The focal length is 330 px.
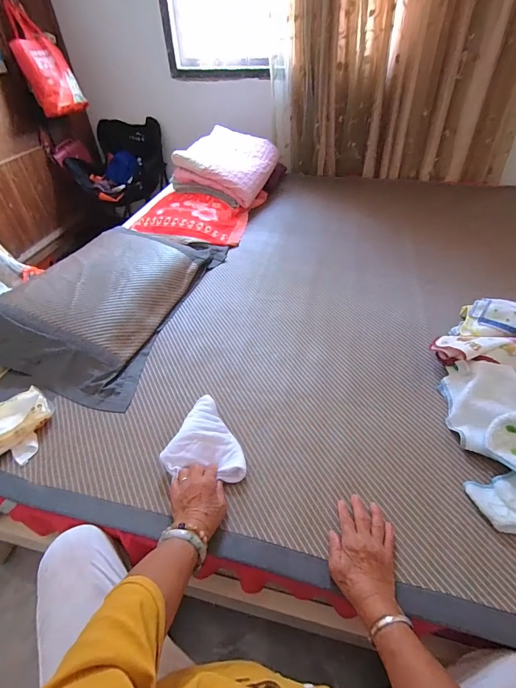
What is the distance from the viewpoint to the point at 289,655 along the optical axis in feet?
2.493

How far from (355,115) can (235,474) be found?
1.706m

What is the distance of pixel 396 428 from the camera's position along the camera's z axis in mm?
701

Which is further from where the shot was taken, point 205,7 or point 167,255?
point 205,7

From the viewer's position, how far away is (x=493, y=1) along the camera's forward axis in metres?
1.295

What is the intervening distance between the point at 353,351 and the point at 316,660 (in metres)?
0.716

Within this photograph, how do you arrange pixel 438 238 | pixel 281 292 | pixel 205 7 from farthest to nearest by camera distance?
1. pixel 205 7
2. pixel 438 238
3. pixel 281 292

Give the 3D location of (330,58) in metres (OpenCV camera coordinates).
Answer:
(0.318, -1.254, 1.473)

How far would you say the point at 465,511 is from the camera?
0.573 meters

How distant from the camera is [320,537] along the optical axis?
1.803 feet

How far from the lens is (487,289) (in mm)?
1056

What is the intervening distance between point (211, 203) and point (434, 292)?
93.1cm

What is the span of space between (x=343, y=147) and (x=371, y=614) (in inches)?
72.81

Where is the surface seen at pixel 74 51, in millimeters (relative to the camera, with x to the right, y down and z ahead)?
(-1009, -1605, 1837)

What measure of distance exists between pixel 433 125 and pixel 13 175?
2037 mm

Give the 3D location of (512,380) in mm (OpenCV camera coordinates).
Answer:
(537, 76, 706)

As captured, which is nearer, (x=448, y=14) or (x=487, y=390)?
(x=487, y=390)

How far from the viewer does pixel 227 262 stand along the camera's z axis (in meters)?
1.191

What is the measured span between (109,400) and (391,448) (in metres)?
0.613

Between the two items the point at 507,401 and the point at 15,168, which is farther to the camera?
the point at 15,168

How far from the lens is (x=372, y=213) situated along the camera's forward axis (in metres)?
1.488

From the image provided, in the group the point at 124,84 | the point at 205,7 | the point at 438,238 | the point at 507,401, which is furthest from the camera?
the point at 124,84

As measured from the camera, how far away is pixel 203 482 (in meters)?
0.563
